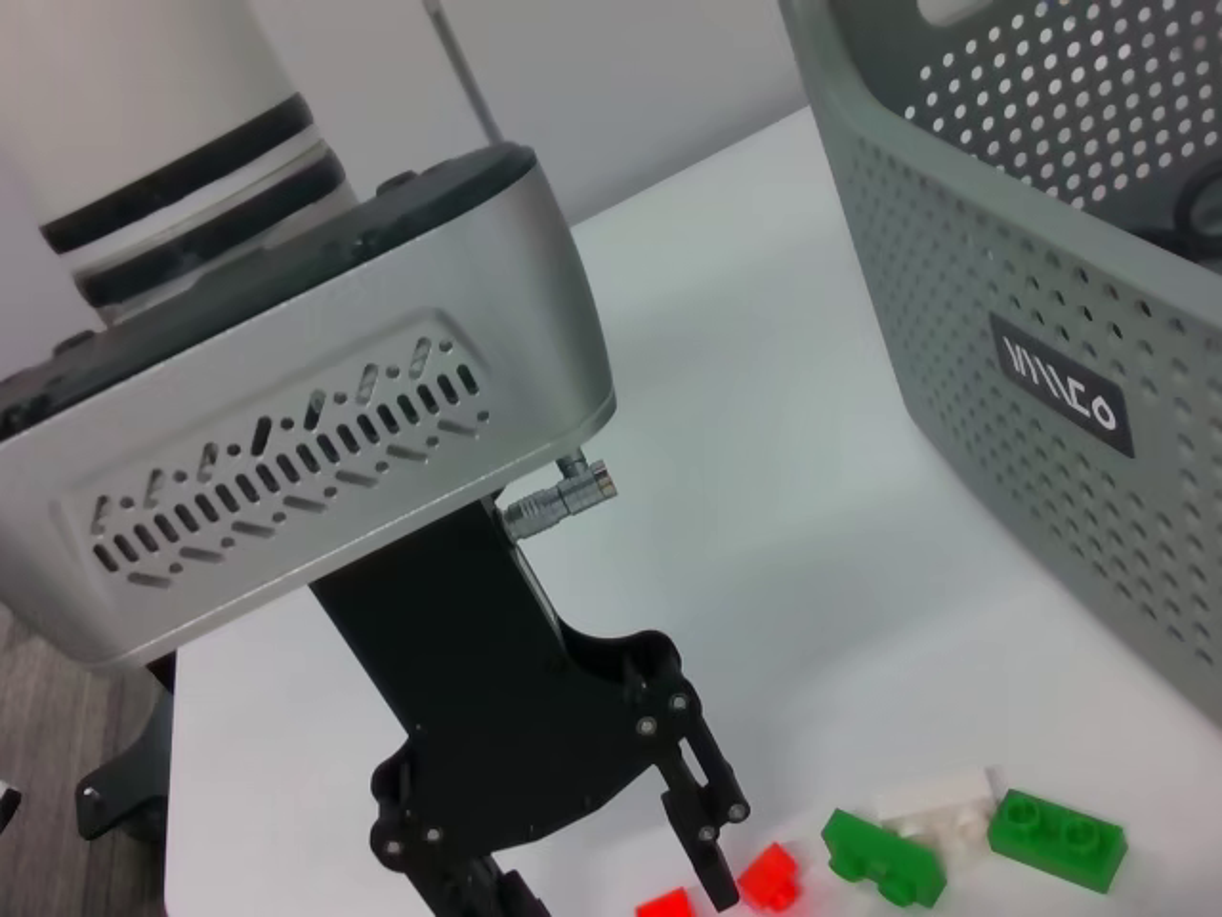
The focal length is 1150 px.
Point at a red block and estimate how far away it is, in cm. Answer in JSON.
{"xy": [770, 879], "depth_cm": 32.3}
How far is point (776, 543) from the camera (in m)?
0.441
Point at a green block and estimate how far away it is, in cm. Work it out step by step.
Location: (1062, 841)
Opposite edges: (1046, 870), (1069, 809)
Size in pixels = √((1069 − 1046)² + (870 − 809)²) = 65 px
Actual size ≈ 1.7 cm
Distance from the camera = focal length × actual size ÷ size in pixels = 1150 × 1.7 ÷ 65 = 30.1 cm
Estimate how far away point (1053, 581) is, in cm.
37.7
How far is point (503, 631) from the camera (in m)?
0.243
